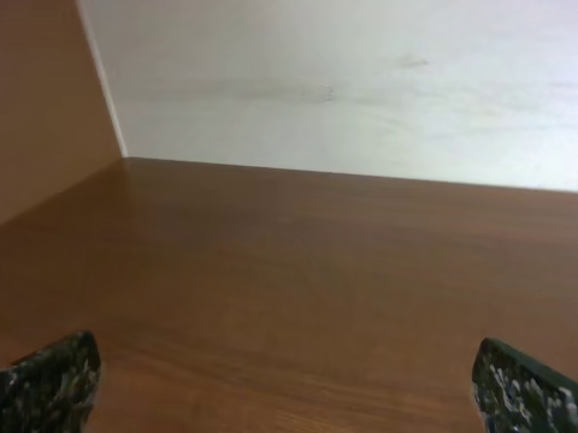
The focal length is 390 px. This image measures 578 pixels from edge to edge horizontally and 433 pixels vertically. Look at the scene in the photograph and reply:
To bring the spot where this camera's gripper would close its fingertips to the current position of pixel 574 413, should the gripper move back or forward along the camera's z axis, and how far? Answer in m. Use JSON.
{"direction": "back", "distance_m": 0.031}

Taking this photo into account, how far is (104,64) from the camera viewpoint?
2.224 feet

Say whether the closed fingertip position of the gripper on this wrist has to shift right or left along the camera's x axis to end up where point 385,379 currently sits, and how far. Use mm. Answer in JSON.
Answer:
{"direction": "right", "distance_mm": 73}

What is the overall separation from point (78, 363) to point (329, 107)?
55.8 cm

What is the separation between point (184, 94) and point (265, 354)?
49.1cm

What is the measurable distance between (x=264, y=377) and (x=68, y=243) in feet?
1.08

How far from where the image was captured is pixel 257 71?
603mm

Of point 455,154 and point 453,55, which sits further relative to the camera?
point 455,154

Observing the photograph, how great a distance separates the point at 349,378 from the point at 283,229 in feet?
0.76

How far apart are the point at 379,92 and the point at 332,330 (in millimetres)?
368

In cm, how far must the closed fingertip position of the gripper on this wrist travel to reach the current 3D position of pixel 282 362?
23.1

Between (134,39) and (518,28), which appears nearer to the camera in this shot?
(518,28)

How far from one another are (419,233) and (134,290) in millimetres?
327

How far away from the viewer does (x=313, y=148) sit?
63.4 centimetres

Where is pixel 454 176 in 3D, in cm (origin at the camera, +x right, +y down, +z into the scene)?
(25.0, -6.1, 58.6)

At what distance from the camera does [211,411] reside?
0.28 meters

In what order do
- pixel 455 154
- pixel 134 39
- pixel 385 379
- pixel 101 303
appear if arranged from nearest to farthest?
pixel 385 379
pixel 101 303
pixel 455 154
pixel 134 39

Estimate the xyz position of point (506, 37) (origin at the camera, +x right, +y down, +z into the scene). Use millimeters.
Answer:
(274, -225, 484)

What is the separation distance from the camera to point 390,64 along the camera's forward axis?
540 mm

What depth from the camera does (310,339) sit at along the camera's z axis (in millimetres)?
331

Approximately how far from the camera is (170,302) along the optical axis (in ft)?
1.25

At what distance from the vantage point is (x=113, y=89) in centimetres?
69.6

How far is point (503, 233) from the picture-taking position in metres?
0.46

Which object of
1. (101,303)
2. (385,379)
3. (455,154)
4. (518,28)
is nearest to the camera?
(385,379)

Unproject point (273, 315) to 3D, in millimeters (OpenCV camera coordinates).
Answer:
(-14, 91, 358)

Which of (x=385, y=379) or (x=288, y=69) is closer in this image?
(x=385, y=379)

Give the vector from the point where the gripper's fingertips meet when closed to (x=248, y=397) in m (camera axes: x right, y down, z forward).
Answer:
(-0.030, 0.098, 0.190)
